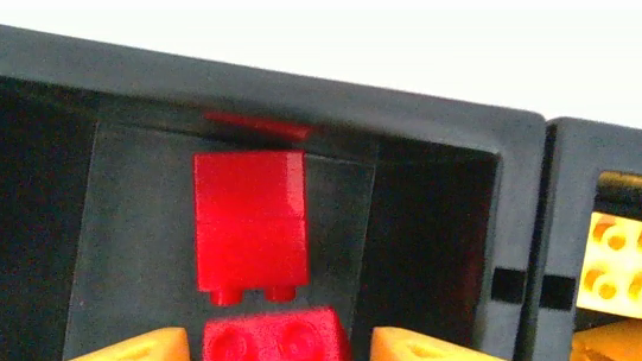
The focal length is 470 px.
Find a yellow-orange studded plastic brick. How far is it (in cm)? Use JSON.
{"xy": [621, 277], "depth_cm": 15.1}
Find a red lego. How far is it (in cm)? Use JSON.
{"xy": [252, 246], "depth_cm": 12.8}
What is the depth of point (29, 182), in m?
0.117
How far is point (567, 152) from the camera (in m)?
0.091
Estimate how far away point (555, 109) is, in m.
0.173
